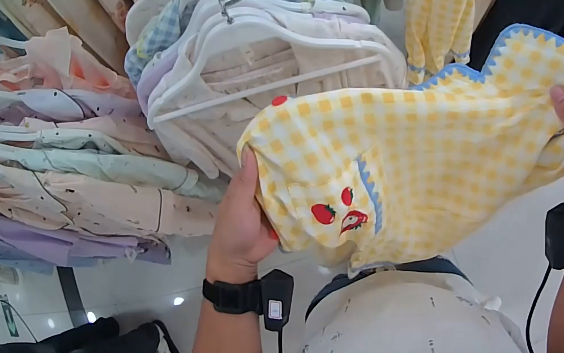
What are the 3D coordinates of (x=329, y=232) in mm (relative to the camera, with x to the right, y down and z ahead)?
(45, 55, 338)

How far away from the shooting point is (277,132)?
1.032ft

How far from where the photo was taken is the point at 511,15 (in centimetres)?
45.0

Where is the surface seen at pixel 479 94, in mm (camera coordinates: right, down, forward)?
(194, -79, 299)

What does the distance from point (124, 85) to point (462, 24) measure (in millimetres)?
675

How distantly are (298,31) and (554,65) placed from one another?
0.290 metres

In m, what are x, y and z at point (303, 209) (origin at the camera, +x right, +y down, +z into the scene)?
(0.020, 0.031, 0.336)

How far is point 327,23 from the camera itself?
40.7 cm

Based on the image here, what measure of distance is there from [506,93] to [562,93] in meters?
0.061

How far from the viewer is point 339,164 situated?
0.330 m

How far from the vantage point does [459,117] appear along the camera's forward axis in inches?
11.82

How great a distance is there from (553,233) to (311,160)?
25.2 centimetres

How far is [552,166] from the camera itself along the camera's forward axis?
0.868 feet

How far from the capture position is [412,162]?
37.6 cm

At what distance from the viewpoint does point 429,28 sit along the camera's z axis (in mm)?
477

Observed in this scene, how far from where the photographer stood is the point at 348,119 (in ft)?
1.060
